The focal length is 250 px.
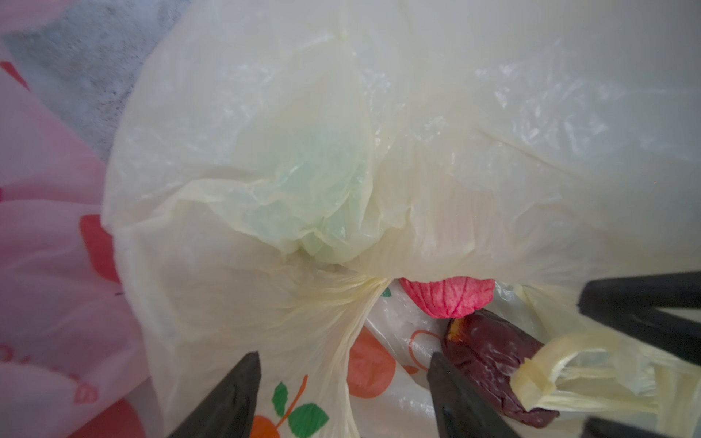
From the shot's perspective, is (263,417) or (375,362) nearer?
(263,417)

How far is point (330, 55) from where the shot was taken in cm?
7.6

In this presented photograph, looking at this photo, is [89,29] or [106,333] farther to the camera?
[89,29]

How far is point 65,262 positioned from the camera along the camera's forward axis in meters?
0.082

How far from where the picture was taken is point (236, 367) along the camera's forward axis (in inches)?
3.27

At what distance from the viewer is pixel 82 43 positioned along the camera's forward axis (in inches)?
6.64

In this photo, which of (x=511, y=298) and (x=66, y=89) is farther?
(x=511, y=298)

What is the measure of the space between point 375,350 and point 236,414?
0.110m

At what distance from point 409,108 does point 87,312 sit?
127 mm

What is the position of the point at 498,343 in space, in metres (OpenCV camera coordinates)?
(0.106, 0.078, 0.169)

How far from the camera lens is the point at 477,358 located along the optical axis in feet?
0.557

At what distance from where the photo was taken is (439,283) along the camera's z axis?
15.3 centimetres

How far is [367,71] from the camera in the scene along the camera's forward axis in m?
0.080

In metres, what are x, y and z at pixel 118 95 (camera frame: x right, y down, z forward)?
(-0.156, -0.082, 0.168)

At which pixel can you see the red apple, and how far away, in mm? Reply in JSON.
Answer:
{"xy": [451, 300], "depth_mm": 154}

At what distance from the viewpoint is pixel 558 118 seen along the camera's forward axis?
8.0 cm

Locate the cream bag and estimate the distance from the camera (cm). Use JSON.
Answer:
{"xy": [265, 113], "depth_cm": 8.0}

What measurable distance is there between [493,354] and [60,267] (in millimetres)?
225
